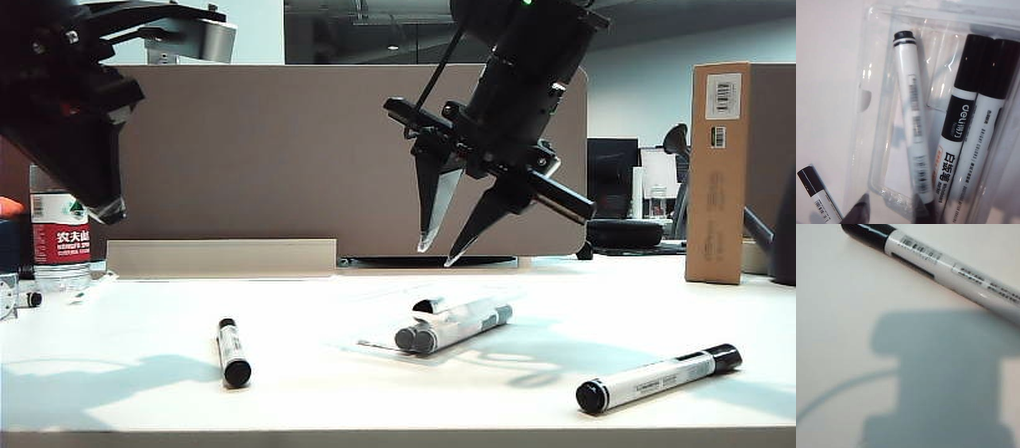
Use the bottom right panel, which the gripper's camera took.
| point <899, 399> depth estimate | 20 centimetres. |
| further back: point <819, 304> or point <986, 413> | Point <819, 304>. |
| dist the loose marker located at <964, 279> to point <1014, 244> | 3 centimetres. |
| the loose marker located at <964, 279> depth from viewpoint | 18 centimetres. |
| distance between point <899, 399> and point <1005, 226> | 11 centimetres. |
| est. distance point <819, 304> to point <926, 286> | 7 centimetres. |
| true distance point <986, 413> to point <988, 231> | 10 centimetres. |
